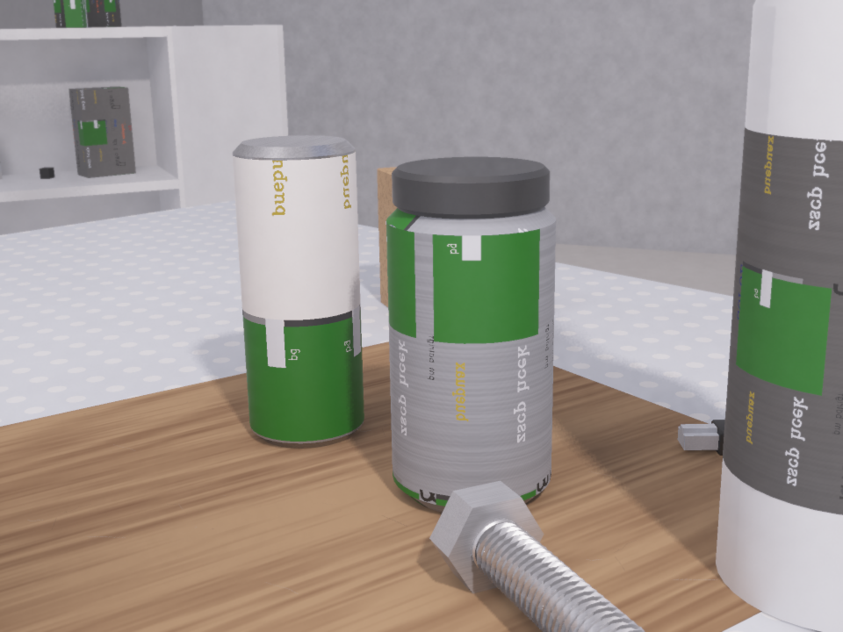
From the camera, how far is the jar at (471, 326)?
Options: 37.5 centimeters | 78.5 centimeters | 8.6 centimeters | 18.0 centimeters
37.5 centimeters
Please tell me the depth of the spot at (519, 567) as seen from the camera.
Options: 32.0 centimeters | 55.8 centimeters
32.0 centimeters
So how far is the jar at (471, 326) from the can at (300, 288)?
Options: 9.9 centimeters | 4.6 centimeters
9.9 centimeters
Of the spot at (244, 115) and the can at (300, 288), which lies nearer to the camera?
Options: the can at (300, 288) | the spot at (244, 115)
the can at (300, 288)
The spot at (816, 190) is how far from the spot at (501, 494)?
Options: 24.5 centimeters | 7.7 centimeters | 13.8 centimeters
13.8 centimeters
